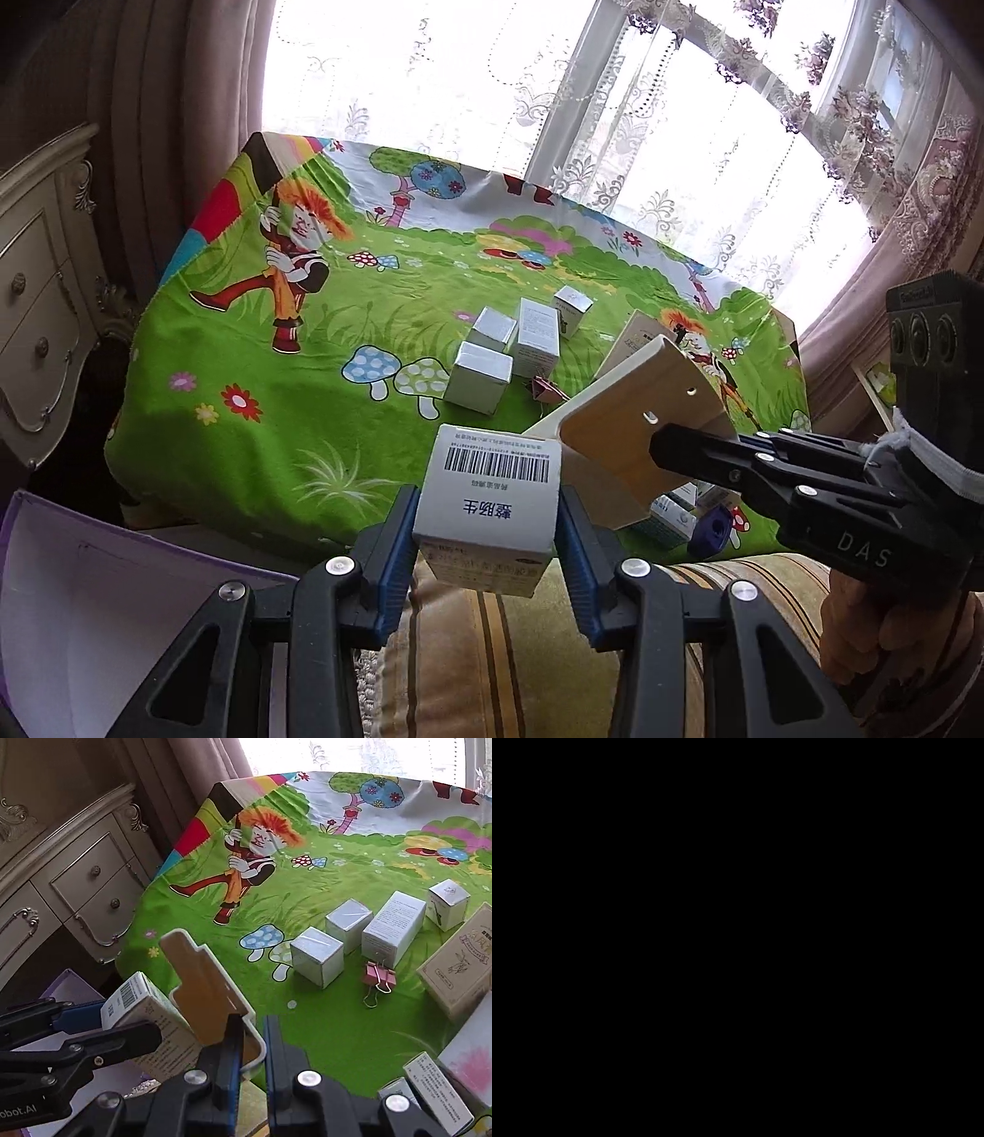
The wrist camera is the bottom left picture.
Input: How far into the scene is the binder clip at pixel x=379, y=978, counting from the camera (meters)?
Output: 0.243
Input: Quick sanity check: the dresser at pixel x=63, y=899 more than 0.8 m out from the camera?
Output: No.
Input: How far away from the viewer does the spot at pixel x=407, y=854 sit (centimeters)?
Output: 40.8
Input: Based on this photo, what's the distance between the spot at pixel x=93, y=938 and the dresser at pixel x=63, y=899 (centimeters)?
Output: 14.2
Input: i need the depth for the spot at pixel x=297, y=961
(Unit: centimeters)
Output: 29.2
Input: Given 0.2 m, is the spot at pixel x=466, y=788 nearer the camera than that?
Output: No.
